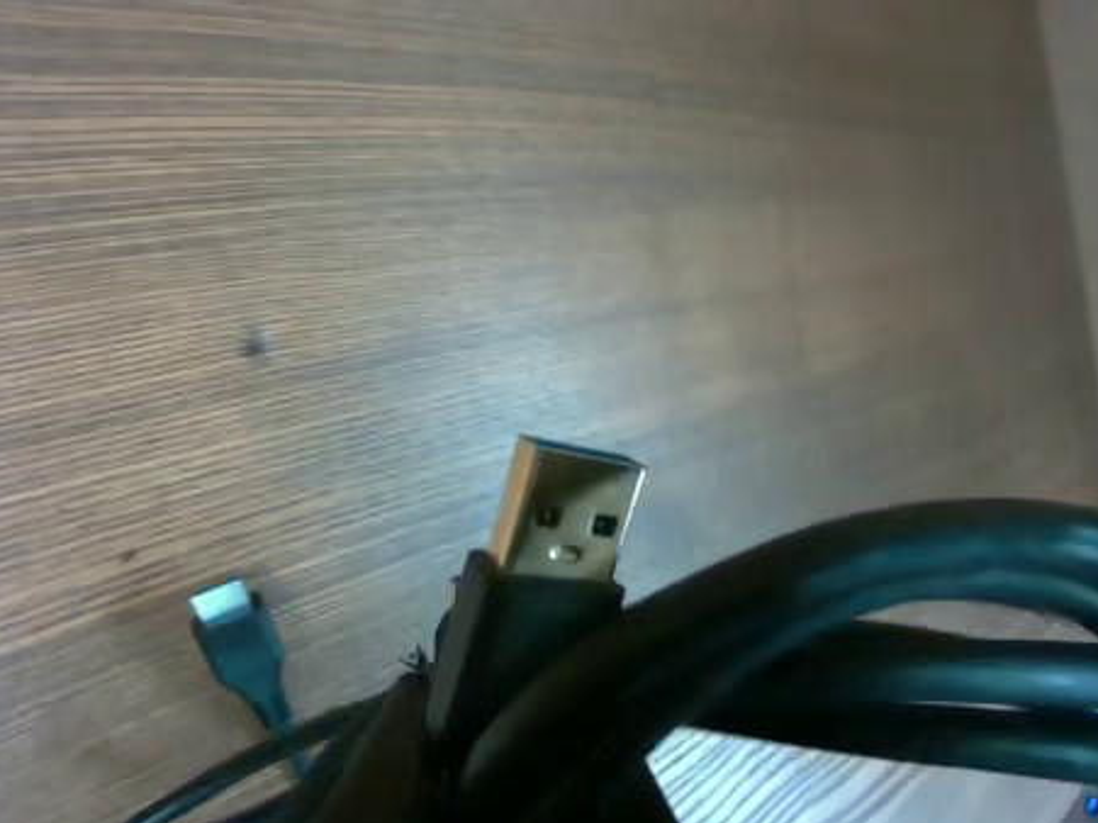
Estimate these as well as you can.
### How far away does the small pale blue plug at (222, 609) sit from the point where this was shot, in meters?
0.239 m.

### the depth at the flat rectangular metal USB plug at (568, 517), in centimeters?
7.6 cm.

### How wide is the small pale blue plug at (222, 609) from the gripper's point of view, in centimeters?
2.1 cm.

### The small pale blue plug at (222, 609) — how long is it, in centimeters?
5.0 cm.

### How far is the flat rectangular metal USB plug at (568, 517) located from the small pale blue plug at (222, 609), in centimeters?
19.2 cm.

